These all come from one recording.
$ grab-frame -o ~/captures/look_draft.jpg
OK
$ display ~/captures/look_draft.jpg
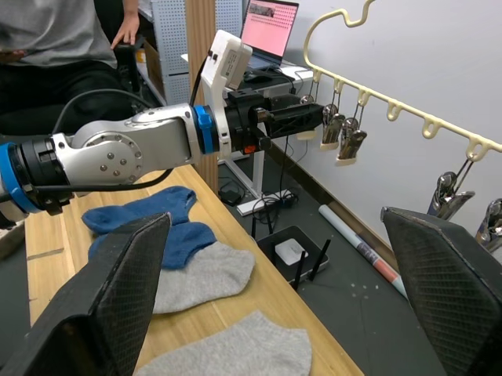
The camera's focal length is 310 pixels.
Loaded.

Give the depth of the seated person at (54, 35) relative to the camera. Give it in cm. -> 105.9 cm
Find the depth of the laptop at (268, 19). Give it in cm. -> 137.5 cm
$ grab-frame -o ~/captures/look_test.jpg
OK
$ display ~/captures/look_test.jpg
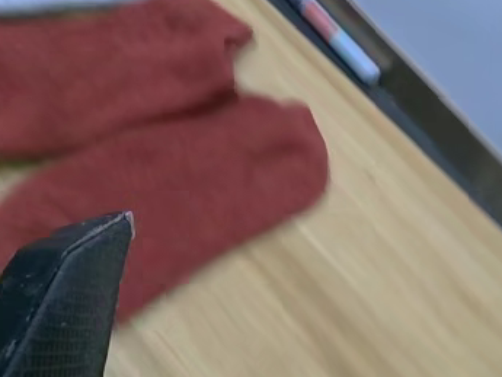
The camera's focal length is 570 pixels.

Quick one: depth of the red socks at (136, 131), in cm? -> 30.2 cm
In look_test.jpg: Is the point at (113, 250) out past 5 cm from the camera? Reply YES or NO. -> YES
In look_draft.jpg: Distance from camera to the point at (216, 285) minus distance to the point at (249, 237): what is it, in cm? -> -7.7 cm
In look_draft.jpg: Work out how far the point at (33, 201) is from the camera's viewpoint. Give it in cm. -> 25.1 cm
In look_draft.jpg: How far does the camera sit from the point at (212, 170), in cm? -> 65.6 cm
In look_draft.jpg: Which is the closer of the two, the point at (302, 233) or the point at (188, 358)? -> the point at (188, 358)
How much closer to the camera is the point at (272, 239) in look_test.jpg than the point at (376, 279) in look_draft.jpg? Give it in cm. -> 88.8 cm
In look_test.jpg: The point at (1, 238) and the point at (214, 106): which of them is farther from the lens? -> the point at (214, 106)
